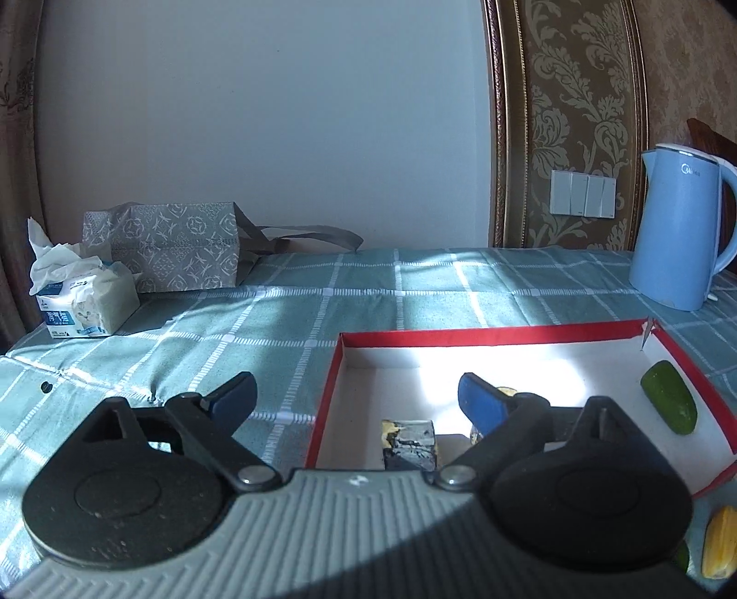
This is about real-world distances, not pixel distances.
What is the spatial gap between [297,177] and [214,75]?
1.015ft

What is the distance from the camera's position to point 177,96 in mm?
609

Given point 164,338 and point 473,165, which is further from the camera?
point 473,165

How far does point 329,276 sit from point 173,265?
223mm

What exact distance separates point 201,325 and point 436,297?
0.279 meters

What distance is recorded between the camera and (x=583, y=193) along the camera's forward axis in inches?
22.26

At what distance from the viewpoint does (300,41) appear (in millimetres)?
555

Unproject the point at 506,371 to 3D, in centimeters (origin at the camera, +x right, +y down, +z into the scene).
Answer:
(12.3, 6.5, 26.0)

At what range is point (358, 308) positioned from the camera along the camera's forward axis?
0.392 metres

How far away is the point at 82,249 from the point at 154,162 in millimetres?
425

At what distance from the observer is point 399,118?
60.4 cm

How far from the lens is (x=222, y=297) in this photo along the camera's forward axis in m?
0.431

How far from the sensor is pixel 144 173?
682 millimetres

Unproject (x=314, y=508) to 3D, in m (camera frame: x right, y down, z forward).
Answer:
(-0.007, 0.037, 0.051)

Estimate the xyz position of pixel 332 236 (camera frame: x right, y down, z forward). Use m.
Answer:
(-0.039, -0.089, 0.538)

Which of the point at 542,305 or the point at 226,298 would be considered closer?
the point at 542,305

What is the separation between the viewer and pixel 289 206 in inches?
27.50

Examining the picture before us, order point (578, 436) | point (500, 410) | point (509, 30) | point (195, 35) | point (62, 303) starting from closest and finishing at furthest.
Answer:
1. point (578, 436)
2. point (500, 410)
3. point (62, 303)
4. point (509, 30)
5. point (195, 35)

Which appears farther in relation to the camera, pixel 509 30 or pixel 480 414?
pixel 509 30

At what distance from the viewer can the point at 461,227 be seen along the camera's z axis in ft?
2.184

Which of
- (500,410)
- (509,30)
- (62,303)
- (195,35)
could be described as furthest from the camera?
(195,35)

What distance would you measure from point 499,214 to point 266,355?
19.36 inches

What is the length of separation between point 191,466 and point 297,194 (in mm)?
679
